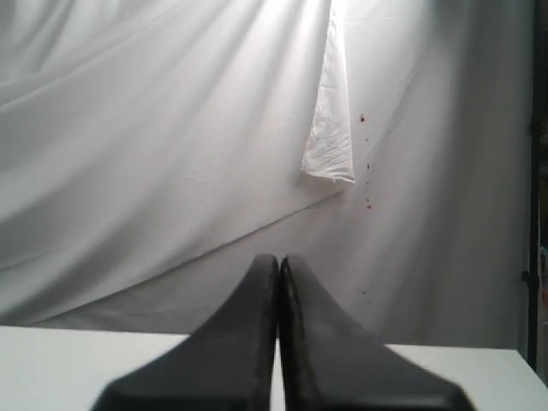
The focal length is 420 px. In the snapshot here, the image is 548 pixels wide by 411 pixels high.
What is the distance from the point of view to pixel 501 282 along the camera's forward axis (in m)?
1.15

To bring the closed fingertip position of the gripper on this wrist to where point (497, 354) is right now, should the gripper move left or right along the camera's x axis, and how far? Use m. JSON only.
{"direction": "right", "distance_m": 0.331}

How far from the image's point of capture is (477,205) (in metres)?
1.15

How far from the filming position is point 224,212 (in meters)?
1.21

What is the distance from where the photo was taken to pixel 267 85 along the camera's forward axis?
1169 mm

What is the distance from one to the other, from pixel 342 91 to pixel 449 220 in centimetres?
46.0

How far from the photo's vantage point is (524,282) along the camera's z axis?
3.728 feet

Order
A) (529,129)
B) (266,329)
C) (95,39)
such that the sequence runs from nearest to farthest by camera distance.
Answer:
(266,329) < (529,129) < (95,39)

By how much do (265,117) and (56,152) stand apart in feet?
2.04

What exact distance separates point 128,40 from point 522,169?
1.13m

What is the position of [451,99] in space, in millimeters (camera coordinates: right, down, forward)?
(478, -237, 1144)

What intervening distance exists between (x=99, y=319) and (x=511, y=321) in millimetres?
1178

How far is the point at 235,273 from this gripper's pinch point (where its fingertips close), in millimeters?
1132

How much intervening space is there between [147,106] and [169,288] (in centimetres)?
53.5

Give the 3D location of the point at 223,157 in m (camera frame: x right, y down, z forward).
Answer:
(-0.144, -0.084, 1.197)

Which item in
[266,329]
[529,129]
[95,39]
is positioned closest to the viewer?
[266,329]

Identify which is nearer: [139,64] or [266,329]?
[266,329]

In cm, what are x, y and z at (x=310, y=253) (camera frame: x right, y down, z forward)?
(10.4, 18.7, 120.3)

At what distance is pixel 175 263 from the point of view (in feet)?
4.06

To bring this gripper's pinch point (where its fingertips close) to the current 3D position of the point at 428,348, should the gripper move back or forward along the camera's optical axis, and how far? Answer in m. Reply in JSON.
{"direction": "forward", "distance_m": 0.541}

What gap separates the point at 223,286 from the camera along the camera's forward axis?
1.23 meters

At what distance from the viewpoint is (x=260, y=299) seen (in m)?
0.09

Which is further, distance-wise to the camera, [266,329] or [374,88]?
[374,88]

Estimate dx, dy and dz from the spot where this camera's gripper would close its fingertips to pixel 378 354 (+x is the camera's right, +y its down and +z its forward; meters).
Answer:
(0.015, -0.007, -0.053)

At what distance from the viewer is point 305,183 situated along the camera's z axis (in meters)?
1.18

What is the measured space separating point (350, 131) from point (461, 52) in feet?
1.17
